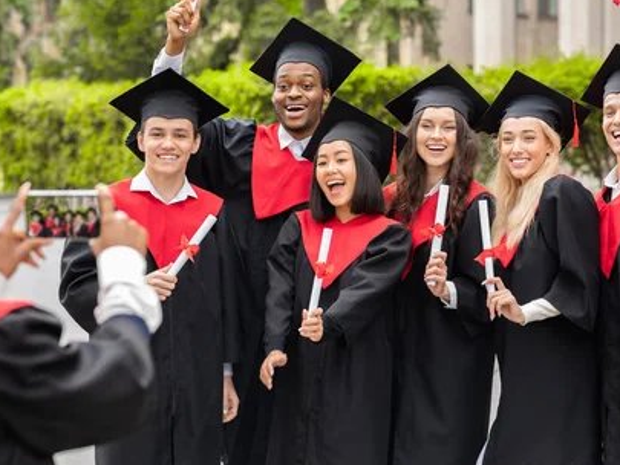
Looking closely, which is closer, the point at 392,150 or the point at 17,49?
the point at 392,150

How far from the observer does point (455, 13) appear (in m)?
44.3

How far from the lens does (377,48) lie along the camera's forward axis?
2860cm

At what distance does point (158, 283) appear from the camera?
5.07 metres

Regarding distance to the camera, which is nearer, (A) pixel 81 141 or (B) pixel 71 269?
(B) pixel 71 269

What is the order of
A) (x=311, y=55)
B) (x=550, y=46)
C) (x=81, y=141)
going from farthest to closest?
(x=550, y=46), (x=81, y=141), (x=311, y=55)

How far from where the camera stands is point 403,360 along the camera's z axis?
5.43m

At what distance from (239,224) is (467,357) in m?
1.26

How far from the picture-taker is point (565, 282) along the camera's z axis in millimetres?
5026

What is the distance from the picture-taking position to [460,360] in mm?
5387

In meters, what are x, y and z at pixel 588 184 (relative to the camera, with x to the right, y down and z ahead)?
(4.70, -0.81, 23.30)

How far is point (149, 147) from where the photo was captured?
5.59 metres

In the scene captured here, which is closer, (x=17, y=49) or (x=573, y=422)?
(x=573, y=422)

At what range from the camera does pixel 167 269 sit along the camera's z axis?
5.31 m

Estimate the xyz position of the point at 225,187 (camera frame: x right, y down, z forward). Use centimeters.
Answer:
(-38, -20, 616)

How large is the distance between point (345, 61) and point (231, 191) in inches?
32.1

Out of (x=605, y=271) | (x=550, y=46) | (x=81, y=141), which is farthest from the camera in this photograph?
(x=550, y=46)

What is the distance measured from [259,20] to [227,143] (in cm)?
2170

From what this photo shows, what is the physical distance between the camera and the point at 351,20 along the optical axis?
27942mm

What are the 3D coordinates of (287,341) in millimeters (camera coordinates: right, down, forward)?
(-91, 433, 5464)

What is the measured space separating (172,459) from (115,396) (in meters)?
2.77

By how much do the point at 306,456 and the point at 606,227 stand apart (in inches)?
56.4

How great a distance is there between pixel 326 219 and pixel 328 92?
37.9 inches
